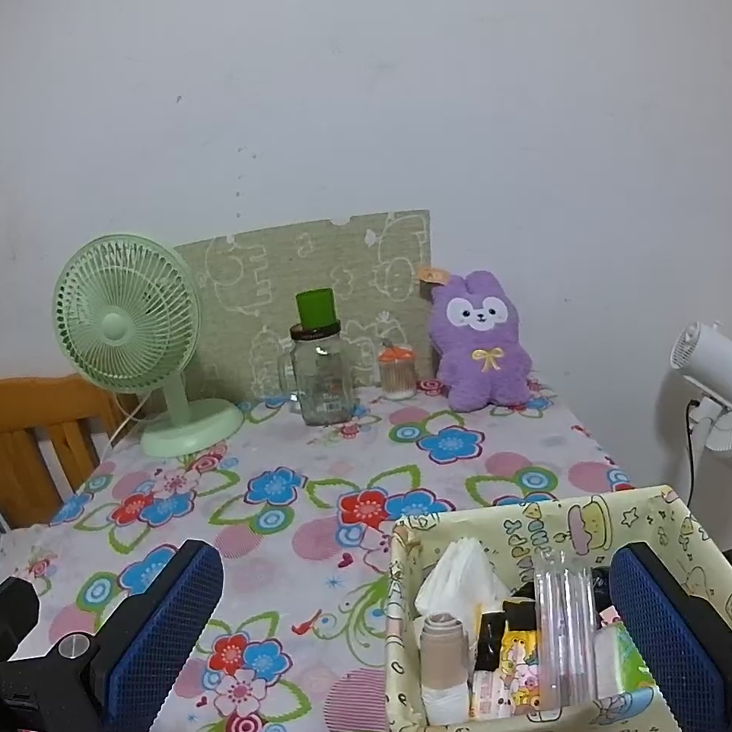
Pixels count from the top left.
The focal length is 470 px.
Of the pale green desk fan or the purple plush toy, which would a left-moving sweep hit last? the pale green desk fan
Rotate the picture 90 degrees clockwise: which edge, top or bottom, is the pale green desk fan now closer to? top
